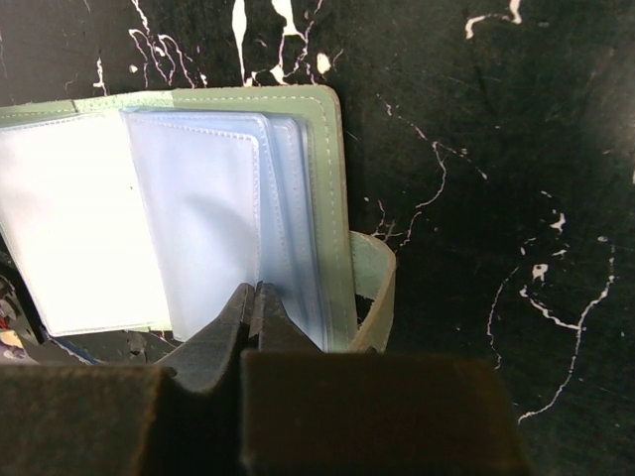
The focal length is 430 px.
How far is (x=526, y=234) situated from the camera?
4.14 inches

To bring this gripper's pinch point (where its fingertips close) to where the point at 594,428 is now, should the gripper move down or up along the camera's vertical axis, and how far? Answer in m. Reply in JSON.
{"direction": "down", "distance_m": 0.032}

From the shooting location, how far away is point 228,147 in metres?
0.130

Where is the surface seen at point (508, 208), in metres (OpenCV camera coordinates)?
(0.044, -0.007, 0.104)

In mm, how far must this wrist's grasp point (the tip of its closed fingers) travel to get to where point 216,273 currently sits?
20

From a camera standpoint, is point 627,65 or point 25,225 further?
point 25,225

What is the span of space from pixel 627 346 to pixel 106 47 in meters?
0.175

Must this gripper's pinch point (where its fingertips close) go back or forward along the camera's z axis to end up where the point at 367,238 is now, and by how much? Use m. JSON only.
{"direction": "back", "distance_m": 0.022}

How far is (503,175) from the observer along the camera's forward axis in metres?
0.101

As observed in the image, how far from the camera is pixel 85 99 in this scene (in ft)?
0.492

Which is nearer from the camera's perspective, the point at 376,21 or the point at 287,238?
the point at 376,21

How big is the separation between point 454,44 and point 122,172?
12.4 cm

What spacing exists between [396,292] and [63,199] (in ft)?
0.450

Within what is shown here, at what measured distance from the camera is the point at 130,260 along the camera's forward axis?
7.08 inches

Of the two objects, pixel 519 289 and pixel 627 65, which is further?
pixel 519 289

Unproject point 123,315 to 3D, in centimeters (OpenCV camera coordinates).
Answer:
(-9.3, 3.7, 19.6)

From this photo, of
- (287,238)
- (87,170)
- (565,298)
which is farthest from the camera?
(87,170)

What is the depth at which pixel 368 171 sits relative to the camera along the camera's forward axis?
117mm

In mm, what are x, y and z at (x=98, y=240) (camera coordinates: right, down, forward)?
(-94, 1, 177)

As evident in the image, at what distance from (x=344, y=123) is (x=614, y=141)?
0.057 metres

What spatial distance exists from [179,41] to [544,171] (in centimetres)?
10.5

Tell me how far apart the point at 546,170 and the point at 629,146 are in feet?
0.047

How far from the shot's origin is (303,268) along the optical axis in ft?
0.445

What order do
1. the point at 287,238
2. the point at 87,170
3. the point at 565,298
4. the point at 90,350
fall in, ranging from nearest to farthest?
the point at 565,298, the point at 287,238, the point at 87,170, the point at 90,350

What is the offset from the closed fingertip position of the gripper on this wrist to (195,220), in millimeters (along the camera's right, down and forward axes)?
(-22, -25, 4)

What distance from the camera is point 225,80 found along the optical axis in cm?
12.5

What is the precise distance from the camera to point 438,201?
0.112m
